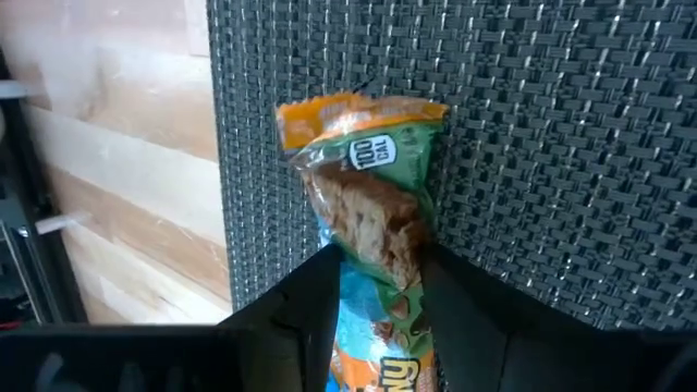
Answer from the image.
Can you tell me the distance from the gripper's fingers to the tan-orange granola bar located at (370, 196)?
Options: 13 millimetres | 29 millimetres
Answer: 29 millimetres
